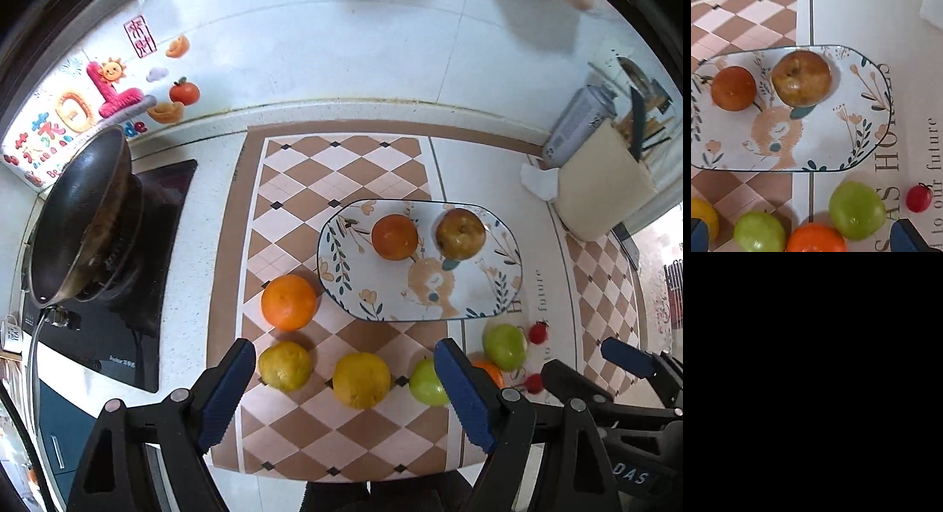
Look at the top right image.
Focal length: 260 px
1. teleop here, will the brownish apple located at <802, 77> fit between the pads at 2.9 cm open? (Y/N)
N
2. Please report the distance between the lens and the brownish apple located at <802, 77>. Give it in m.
0.266
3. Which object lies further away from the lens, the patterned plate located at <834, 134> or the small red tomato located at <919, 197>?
patterned plate
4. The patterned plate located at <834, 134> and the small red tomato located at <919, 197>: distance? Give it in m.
0.121
